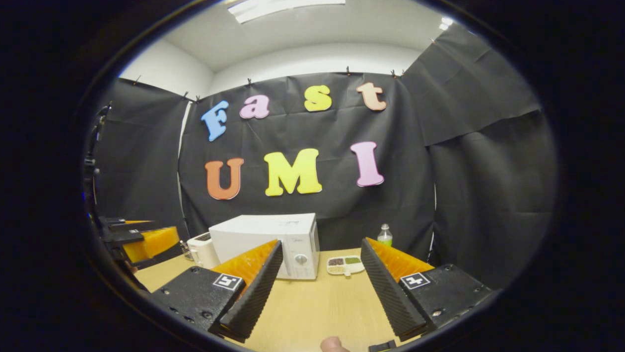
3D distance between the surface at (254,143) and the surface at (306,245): 81.8 cm
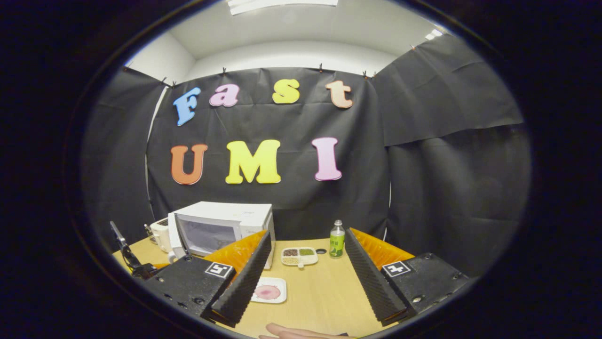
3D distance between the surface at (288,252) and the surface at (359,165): 73.0 cm
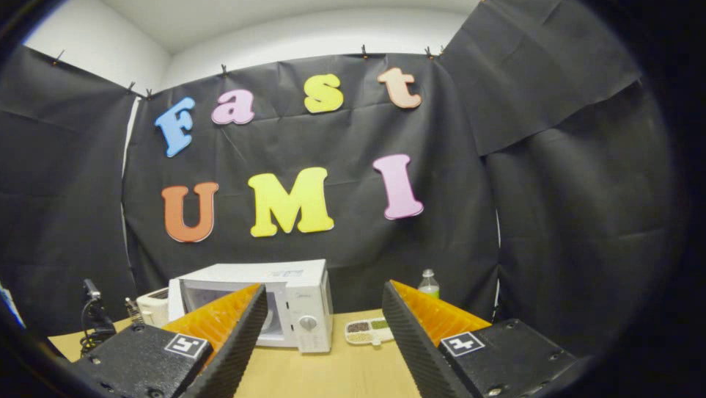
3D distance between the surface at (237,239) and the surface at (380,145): 80.8 cm
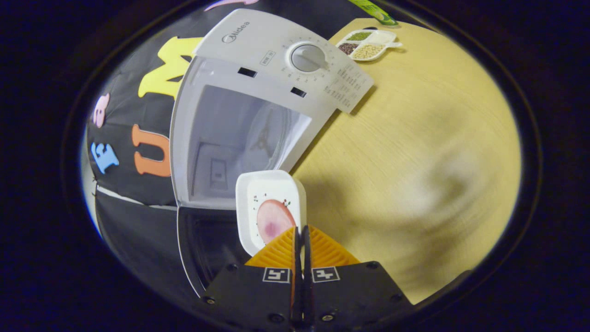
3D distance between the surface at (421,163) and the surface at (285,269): 18.5 cm
